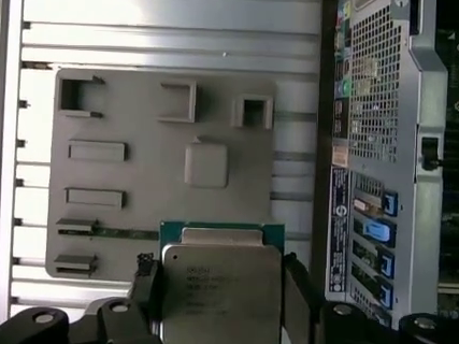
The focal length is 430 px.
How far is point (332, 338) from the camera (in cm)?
10.0
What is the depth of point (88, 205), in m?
0.41
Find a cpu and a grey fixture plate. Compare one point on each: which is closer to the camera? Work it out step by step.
Cpu: at (220, 291), depth: about 15.2 cm
Grey fixture plate: at (124, 169), depth: about 41.9 cm
Comparison: 15.2 < 41.9
Answer: cpu
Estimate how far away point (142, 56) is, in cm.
42.6
